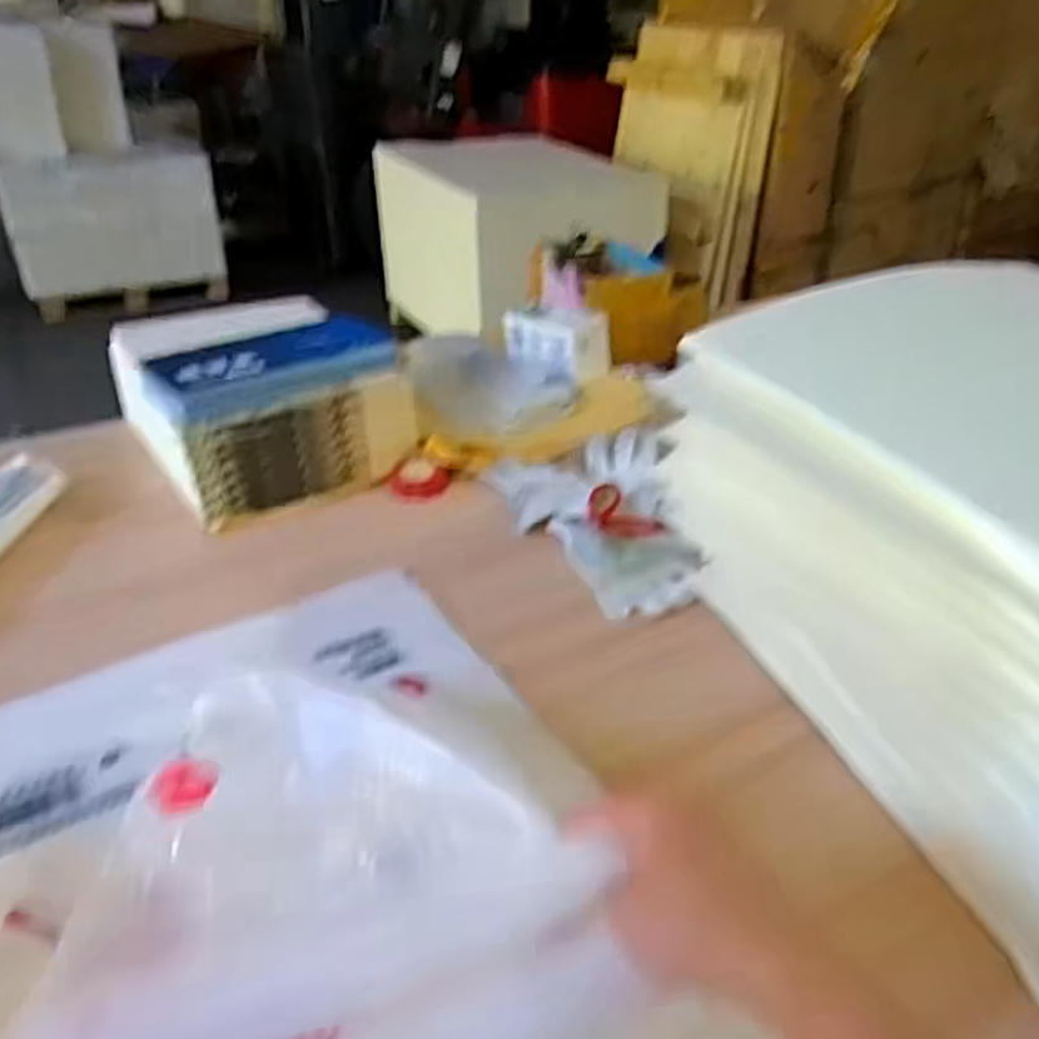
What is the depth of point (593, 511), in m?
0.964
